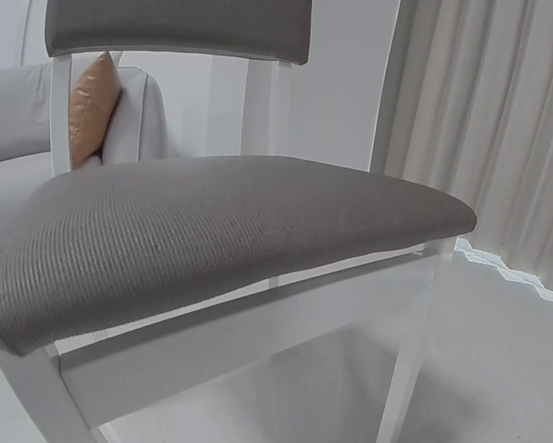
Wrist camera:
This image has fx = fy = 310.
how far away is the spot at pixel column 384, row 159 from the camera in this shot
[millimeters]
2044 mm.
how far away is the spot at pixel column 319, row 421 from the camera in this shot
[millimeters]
499 mm.
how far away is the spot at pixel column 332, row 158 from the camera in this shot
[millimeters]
2033 mm.
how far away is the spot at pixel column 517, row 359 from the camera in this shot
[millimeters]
608 mm.
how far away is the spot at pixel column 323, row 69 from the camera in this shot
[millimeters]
1841 mm.
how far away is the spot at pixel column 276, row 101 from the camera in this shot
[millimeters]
559 mm.
